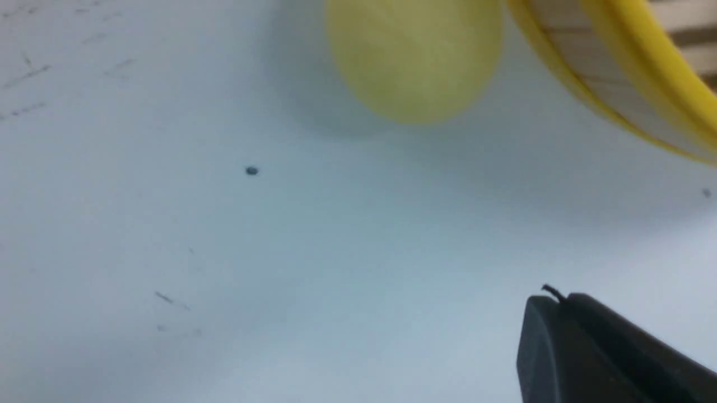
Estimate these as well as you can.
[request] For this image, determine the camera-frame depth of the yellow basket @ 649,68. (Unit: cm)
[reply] 12.6 cm.
